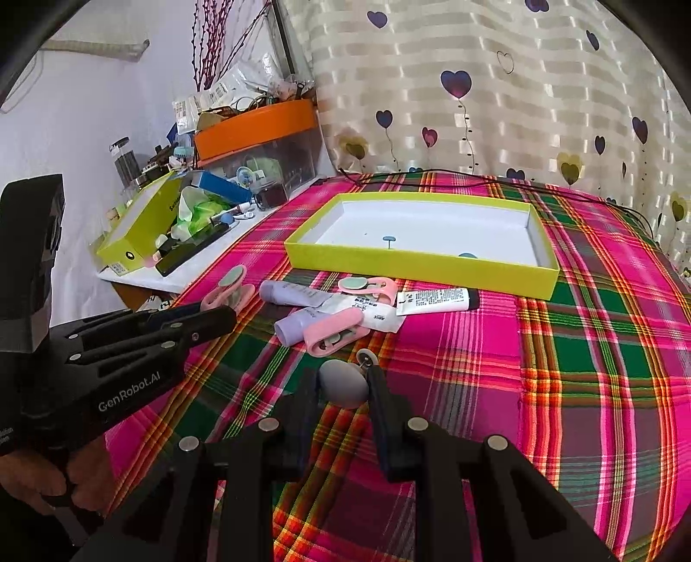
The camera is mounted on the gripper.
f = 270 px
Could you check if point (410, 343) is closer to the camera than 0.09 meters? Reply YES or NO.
NO

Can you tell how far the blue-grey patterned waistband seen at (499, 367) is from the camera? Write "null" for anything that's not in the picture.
null

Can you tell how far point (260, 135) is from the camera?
About 0.448 meters.

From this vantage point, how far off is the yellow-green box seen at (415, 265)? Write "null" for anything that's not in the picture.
Close to 0.235 meters.

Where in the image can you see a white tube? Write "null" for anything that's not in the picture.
(436, 301)

